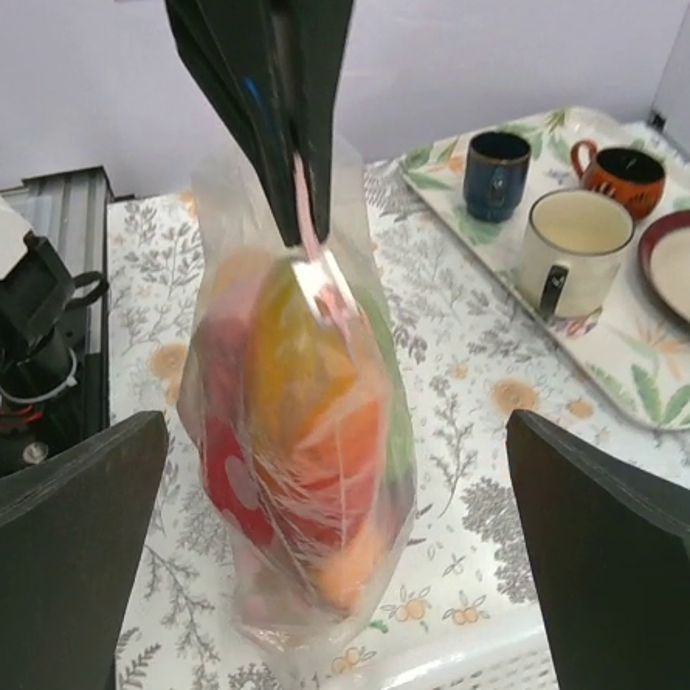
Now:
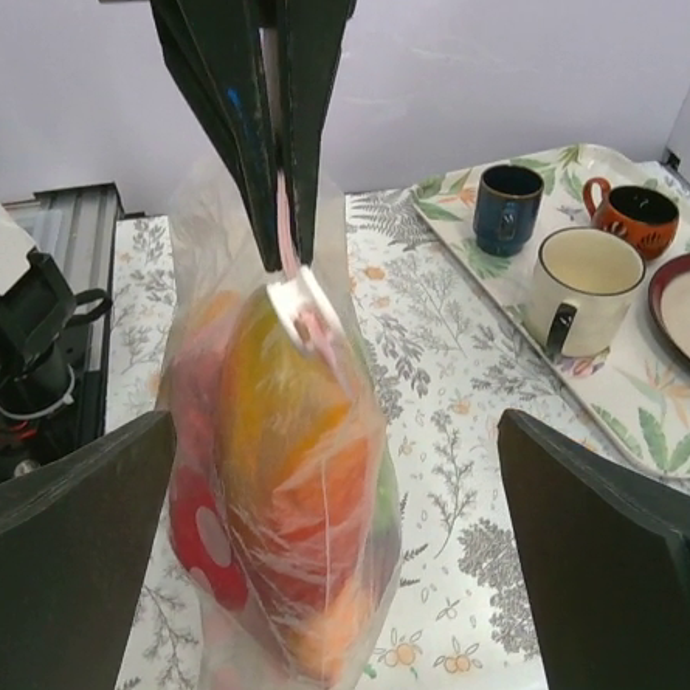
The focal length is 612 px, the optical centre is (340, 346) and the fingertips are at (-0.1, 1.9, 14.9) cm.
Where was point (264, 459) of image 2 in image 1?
[285, 418]
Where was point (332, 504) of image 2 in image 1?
[346, 459]
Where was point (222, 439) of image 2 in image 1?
[247, 397]
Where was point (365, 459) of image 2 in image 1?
[375, 420]
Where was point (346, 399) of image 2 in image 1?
[355, 369]
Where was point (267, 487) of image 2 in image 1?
[288, 444]
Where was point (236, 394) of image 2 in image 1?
[259, 357]
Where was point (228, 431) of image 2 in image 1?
[253, 391]
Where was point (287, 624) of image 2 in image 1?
[308, 560]
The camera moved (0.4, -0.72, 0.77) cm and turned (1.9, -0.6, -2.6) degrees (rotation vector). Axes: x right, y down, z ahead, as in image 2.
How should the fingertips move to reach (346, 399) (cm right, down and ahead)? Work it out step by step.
Match in image 1: (355, 369)
Lens distortion: small
With the camera's turn undone = (355, 369) rotated by (-1.9, 0.6, 2.6) degrees = (360, 390)
Parallax in x = 360 − 346 = 14 px
Pixels from centre = 360 − 340 = 20 px
Depth = (focal length × move right − pixels from centre × move ahead) / parallax = (612 × 0.4 − 20 × 0.77) / 14 = (244.8 − 15.4) / 14 = 229.4 / 14 = 16.4 cm
Right of the camera = (x − centre x) × depth / focal length = (346 − 340) × 16.4 / 612 = 0.2 cm
Down from the camera = (y − centre y) × depth / focal length = (399 − 346) × 16.4 / 612 = 1.4 cm
Offset = (right, down, depth) − fingertips = (0.2, 1.4, 16.4) − (-0.1, 1.9, 14.9) = (0.3, -0.5, 1.5) cm
If I closed now, would that point be between the fingertips? maybe
